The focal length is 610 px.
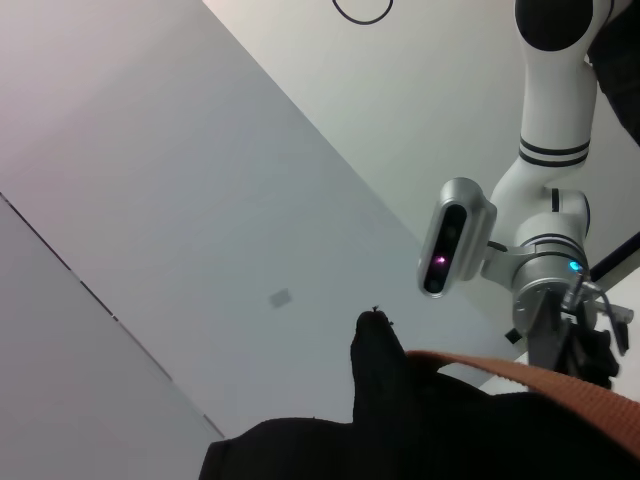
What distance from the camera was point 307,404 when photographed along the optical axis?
0.87 metres

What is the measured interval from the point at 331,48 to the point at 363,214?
4.039 ft

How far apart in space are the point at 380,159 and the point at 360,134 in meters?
0.10

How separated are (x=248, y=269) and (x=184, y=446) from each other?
25.7cm

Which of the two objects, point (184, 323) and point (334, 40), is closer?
point (184, 323)

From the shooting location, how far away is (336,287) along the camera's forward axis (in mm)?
860

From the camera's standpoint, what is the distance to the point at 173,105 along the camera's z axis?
879mm

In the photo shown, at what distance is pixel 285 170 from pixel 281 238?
3.82 inches

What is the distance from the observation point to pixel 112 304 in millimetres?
889

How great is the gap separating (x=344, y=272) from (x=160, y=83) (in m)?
0.38

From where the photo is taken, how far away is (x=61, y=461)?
81.5 centimetres

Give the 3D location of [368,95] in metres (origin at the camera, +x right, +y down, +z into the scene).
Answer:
(0.176, -0.471, 1.945)

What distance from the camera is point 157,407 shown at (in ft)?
2.78

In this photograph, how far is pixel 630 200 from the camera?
197.4cm

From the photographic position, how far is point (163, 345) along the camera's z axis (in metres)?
0.88

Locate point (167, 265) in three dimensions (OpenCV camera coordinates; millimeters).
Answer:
(-211, 32, 882)

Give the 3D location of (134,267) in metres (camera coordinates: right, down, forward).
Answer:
(-0.259, 0.035, 0.886)

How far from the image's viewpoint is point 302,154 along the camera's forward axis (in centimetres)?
86.4

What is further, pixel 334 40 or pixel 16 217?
pixel 334 40

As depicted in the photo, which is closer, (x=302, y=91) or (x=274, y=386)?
(x=274, y=386)

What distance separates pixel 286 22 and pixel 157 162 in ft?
4.03
